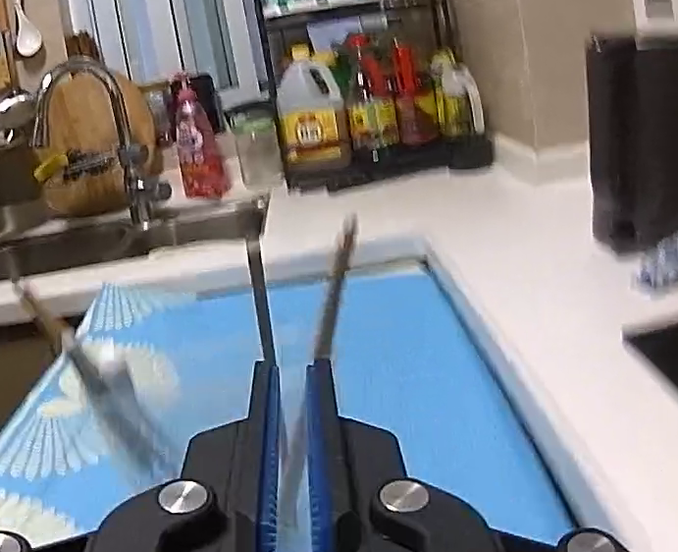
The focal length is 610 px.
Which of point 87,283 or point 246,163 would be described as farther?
point 246,163

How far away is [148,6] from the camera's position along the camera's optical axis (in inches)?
51.98

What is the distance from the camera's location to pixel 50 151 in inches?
44.19

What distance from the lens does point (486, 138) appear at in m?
1.11

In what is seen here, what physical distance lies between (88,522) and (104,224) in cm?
95.6

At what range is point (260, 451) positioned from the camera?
9.3 centimetres

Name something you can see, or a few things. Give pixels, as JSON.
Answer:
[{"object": "sink", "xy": [95, 249]}]

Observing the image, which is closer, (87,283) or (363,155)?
(87,283)

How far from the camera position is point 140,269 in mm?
876

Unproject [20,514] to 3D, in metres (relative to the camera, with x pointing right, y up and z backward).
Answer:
(-0.263, -0.206, -0.428)

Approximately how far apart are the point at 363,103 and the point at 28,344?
30.37 inches

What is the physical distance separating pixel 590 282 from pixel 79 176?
1.01 metres

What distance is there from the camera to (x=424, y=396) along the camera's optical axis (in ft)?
1.79

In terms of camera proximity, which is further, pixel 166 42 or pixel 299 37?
pixel 166 42

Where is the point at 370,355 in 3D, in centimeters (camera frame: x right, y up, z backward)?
(3.4, -8.3, -63.4)

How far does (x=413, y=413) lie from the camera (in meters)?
0.52

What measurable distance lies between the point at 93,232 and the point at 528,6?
3.241 feet

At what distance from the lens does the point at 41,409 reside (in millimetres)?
571
